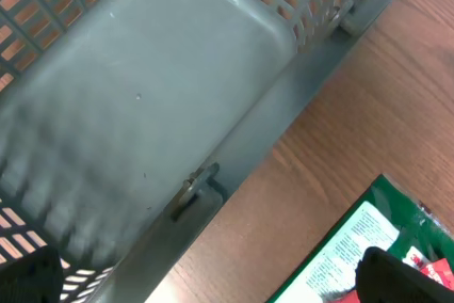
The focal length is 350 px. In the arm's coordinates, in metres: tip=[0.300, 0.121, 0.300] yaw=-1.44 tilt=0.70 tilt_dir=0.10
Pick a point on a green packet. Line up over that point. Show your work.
Green packet: pixel (388, 222)
Going straight down, the gripper lands at: (198, 238)
Gap right in the picture ≈ 0.219 m
Gap up in the picture ≈ 0.020 m
Picture right, in the arm's axes = (cos(yaw), sin(yaw)) = (cos(-1.44), sin(-1.44)) = (0.130, -0.991)
Picture up, in the arm's axes = (-sin(yaw), cos(yaw)) = (0.991, 0.130)
Move = gap right * picture right + gap up * picture up = 0.219 * (0.130, -0.991) + 0.020 * (0.991, 0.130) = (0.048, -0.214) m
New position = tip + move = (0.300, 0.121) + (0.048, -0.214) = (0.348, -0.093) m
Distance to move = sqrt(0.048^2 + (-0.214)^2) = 0.219 m
Lined up before the move (within 0.02 m)? 0.219 >= 0.02, so no
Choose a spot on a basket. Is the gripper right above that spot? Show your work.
Basket: pixel (80, 148)
Going straight down, the gripper lands at: (198, 238)
Gap right in the picture ≈ -0.139 m
Gap up in the picture ≈ 0.099 m
Picture right, in the arm's axes = (cos(yaw), sin(yaw)) = (cos(-1.44), sin(-1.44)) = (0.130, -0.991)
Picture up, in the arm's axes = (-sin(yaw), cos(yaw)) = (0.991, 0.130)
Move = gap right * picture right + gap up * picture up = -0.139 * (0.130, -0.991) + 0.099 * (0.991, 0.130) = (0.080, 0.151) m
New position = tip + move = (0.300, 0.121) + (0.080, 0.151) = (0.380, 0.272) m
Distance to move = sqrt(0.080^2 + 0.151^2) = 0.171 m
Lined up (within 0.02 m)? 0.171 >= 0.02, so no
